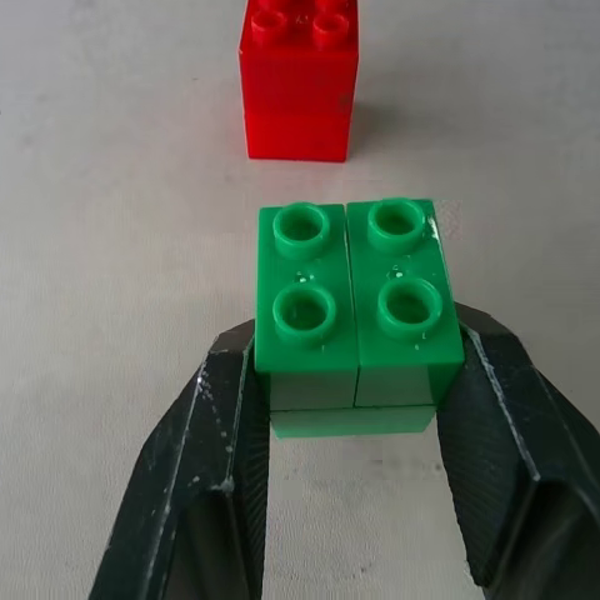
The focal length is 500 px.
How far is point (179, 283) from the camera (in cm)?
13.0
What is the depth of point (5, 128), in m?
0.16
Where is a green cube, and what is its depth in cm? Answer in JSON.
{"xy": [361, 308], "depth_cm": 8.1}
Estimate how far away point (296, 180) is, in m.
0.15
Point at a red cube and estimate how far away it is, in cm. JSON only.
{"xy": [299, 78], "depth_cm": 13.3}
